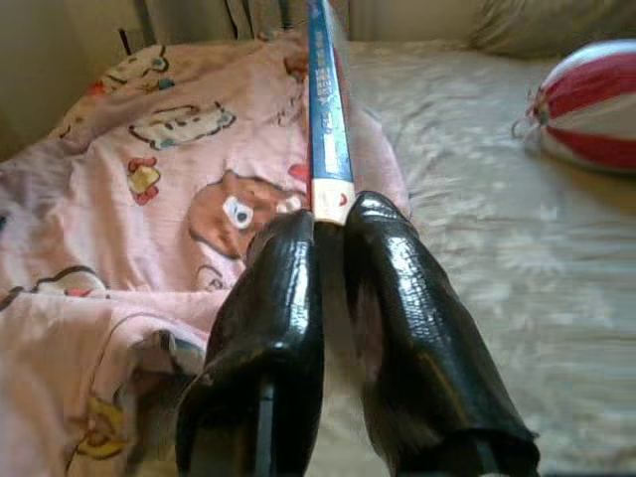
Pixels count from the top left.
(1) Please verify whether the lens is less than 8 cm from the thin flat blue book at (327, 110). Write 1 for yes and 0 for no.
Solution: 0
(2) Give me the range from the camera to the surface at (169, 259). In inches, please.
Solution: 21.6 in
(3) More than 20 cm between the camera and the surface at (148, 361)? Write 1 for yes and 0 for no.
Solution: 1
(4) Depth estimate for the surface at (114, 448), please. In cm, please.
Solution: 35.3 cm
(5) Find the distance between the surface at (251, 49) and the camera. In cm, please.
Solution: 104.9 cm
